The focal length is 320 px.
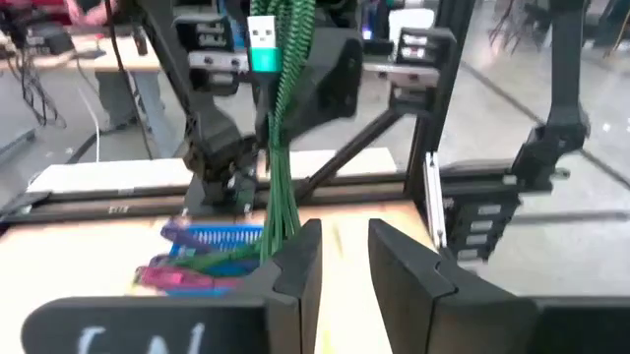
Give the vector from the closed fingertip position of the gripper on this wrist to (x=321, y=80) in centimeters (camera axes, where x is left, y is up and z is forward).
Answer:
(0.8, 7.6, 7.2)

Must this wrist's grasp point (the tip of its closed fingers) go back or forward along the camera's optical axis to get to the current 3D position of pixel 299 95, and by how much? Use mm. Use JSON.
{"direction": "forward", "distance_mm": 61}

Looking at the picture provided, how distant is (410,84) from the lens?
0.21 metres

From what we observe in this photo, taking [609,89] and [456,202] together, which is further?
[609,89]

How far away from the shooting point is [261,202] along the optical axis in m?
0.58

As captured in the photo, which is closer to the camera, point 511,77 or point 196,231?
point 196,231

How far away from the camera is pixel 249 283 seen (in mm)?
64

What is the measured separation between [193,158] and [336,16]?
0.38 m

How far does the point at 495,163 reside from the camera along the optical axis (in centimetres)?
67.3

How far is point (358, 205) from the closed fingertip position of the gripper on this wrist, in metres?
0.50

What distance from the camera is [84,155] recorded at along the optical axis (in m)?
2.30

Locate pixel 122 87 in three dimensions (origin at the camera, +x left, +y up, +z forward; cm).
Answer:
(148.6, 70.8, 240.7)

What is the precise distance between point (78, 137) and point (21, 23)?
1069mm

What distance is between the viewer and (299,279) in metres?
0.07

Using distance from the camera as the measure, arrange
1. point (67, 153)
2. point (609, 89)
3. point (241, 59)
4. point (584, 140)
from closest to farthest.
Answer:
1. point (241, 59)
2. point (584, 140)
3. point (67, 153)
4. point (609, 89)

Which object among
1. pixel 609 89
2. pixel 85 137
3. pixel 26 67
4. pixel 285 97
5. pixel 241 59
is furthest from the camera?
pixel 609 89

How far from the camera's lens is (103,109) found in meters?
2.62

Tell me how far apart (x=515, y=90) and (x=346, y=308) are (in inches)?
137.79

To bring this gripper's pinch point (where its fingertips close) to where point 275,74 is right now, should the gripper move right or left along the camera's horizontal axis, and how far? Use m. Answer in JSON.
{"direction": "left", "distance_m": 0.032}

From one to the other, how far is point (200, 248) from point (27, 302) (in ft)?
0.82

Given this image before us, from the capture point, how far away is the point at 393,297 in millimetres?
80

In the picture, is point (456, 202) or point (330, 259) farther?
point (456, 202)

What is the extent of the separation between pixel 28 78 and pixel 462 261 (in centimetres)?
202.2

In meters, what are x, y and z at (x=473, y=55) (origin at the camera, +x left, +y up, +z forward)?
(-1.993, 1.586, 4.033)

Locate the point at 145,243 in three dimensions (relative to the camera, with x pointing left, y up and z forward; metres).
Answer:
(0.286, -0.106, 0.526)

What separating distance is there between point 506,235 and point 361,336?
1.54m

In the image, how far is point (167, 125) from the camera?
217.3cm
